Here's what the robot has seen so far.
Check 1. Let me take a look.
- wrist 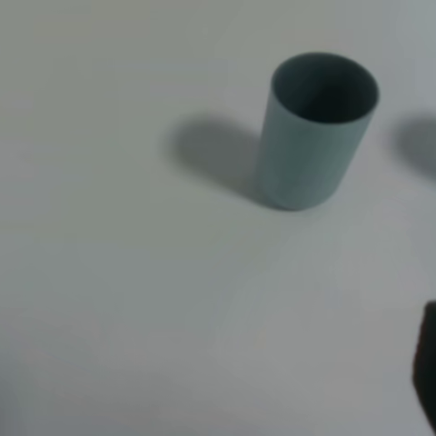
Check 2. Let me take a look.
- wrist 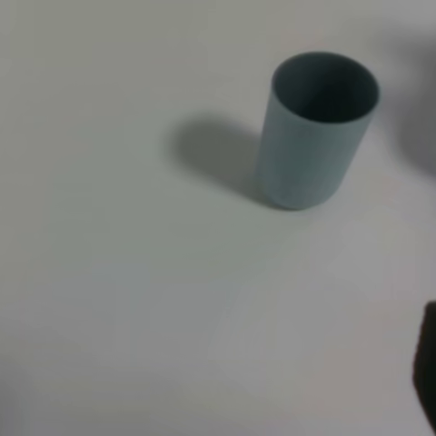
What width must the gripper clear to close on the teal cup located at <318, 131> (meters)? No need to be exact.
0.06 m

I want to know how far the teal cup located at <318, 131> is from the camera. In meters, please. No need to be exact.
0.34 m

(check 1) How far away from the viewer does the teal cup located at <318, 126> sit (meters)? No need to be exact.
0.34 m

